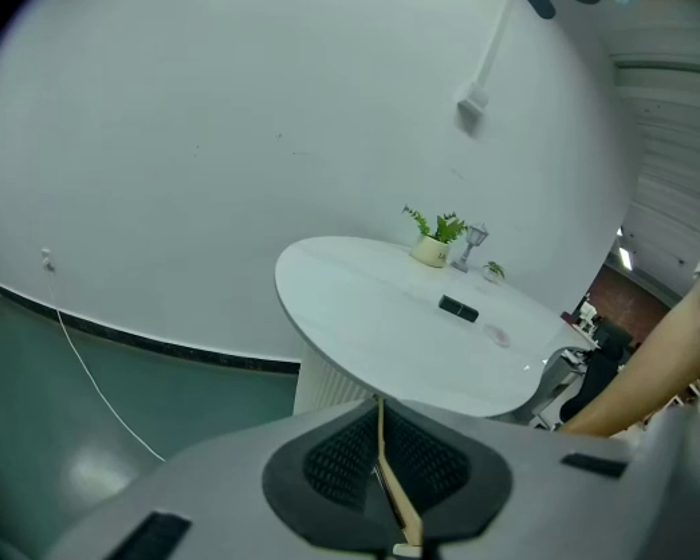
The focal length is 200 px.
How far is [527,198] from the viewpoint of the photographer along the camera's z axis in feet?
2.256

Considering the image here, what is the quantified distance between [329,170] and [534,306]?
95.0 centimetres

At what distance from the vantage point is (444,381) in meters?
0.175

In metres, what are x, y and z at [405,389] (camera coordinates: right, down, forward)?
(0.047, 0.096, 0.158)

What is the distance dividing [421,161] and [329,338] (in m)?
0.659

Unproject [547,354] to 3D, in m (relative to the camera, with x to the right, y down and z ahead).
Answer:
(0.411, 0.151, 0.287)

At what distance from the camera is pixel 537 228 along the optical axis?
0.763 metres

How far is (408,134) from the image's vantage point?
1.829 feet

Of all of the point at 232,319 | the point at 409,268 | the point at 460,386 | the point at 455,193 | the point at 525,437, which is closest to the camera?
the point at 525,437

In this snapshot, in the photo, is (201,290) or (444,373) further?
(201,290)

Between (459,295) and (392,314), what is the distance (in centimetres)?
25.2

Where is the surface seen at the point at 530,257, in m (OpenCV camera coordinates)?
(0.961, -0.143, 0.841)

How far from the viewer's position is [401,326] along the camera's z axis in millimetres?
248

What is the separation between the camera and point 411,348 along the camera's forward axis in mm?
210

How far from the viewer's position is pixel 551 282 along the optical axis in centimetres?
95.9

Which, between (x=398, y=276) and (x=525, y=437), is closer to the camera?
(x=525, y=437)

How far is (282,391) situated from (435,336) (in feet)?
3.016

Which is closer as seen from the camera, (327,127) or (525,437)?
(525,437)

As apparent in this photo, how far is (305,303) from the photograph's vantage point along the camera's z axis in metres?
0.234

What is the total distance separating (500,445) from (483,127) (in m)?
0.902

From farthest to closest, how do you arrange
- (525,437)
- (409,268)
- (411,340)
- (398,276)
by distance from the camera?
1. (409,268)
2. (398,276)
3. (411,340)
4. (525,437)

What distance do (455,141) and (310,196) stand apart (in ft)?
1.717

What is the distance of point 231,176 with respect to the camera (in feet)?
1.811
